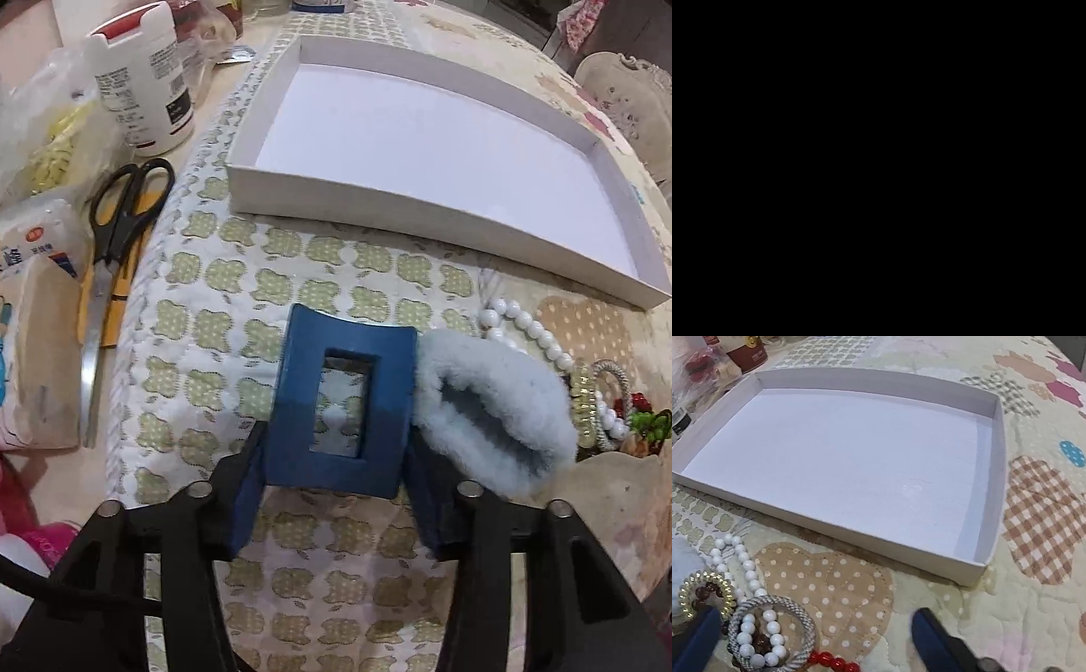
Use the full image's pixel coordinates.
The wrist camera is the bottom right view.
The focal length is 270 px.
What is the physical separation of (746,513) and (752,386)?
9.31 inches

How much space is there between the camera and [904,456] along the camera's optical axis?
0.241 meters

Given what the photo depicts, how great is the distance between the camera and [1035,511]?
0.673 feet

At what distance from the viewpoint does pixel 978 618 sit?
0.518 ft

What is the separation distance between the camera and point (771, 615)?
0.512 feet

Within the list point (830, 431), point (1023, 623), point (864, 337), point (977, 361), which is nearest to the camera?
point (1023, 623)

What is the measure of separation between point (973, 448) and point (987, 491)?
0.055 meters

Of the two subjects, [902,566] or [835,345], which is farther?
[835,345]

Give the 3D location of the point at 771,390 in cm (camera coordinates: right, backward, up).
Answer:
(-15.1, -35.0, 17.7)

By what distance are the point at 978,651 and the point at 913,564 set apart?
75 millimetres

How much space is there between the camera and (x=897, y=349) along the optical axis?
0.409 metres

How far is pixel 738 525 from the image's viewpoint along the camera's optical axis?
8.26 inches

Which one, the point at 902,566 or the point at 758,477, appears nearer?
the point at 902,566

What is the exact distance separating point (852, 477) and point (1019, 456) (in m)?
0.174

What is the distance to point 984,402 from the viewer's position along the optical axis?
270 mm

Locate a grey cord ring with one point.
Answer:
(800, 622)

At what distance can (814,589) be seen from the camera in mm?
173

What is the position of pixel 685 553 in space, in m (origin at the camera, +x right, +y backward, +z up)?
(-0.148, -0.161, -0.036)
